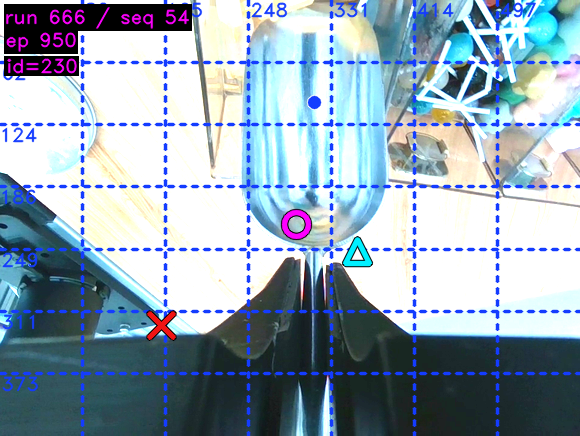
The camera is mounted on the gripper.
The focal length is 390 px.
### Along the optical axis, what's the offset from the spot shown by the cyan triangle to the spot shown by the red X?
0.088 meters

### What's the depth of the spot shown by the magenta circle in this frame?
0.113 meters

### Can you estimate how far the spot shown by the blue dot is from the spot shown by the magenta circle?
0.035 meters

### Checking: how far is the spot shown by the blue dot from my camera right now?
0.109 meters

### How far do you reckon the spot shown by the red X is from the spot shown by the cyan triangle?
0.246 meters

